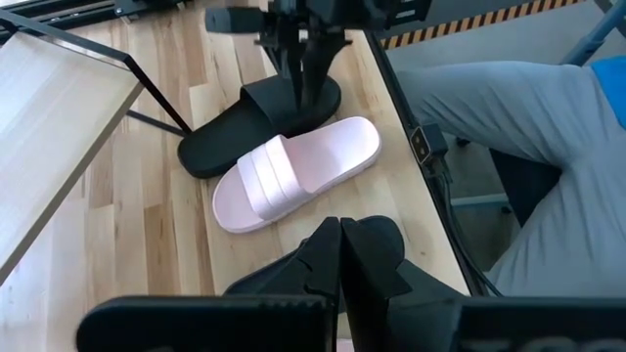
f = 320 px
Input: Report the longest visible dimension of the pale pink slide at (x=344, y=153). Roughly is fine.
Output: About 25 cm.
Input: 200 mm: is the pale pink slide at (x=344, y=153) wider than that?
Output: No
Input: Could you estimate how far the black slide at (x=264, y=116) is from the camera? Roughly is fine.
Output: The black slide at (x=264, y=116) sits about 47 cm away.
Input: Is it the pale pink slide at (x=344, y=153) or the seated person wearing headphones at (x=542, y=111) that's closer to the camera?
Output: Looks like the pale pink slide.
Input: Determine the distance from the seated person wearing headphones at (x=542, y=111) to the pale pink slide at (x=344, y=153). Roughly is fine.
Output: It's about 45 cm.
